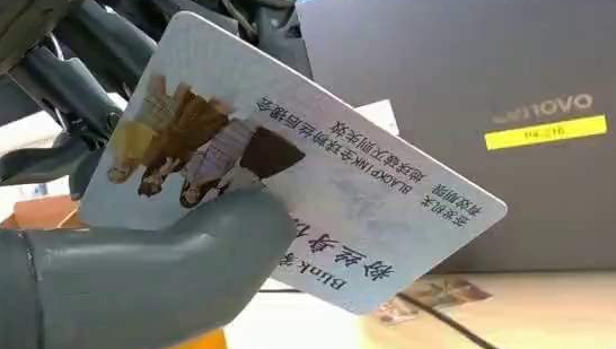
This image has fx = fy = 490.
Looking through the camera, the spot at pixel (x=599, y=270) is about 14.5 inches away.
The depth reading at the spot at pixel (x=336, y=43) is 15.5 inches.
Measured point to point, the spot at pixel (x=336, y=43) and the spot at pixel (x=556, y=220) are 8.4 inches apart.
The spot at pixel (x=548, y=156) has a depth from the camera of 13.9 inches.
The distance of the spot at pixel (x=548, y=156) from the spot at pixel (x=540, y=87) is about 2.0 inches.
